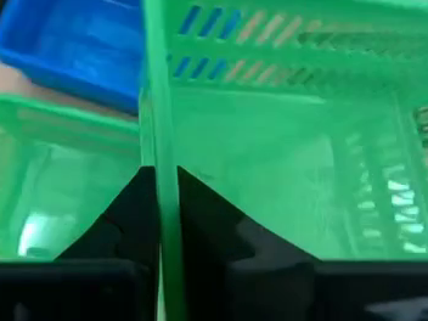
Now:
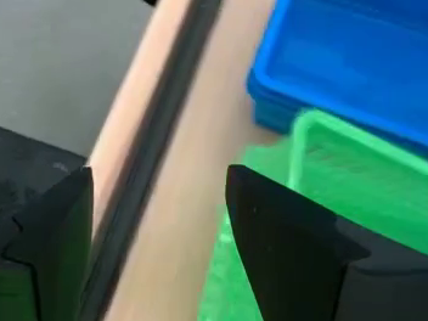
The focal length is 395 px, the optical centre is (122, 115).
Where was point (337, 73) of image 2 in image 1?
[88, 43]
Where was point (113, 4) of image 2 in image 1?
out of view
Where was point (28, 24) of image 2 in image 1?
out of view
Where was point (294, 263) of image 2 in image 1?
on the gripper
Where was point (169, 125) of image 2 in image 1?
out of view
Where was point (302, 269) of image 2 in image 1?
on the gripper
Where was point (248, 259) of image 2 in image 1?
on the gripper
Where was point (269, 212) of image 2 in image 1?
on the gripper
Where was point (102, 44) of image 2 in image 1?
out of view
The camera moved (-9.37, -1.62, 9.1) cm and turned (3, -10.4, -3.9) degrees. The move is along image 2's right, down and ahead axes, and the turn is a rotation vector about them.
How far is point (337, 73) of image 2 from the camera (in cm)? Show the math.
Same point in image 1: (88, 43)
Lens distortion: small
With the camera's turn undone = (88, 43) rotated by (-3, 10.4, 3.9) degrees = (164, 64)
Disparity in x = 164 - 337 = -173 px
Pixels from centre = 164 - 122 = 42 px
Depth = (focal length * move right - pixels from centre * move ahead) / disparity = (395 * (-9.37) - 42 * 9.1) / (-173) = (-3701.15 - 382.2) / (-173) = -4083.35 / (-173) = 23.6 cm
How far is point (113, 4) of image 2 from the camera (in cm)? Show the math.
Same point in image 1: out of view, so can't triangulate
Estimated depth: about 128.7 cm
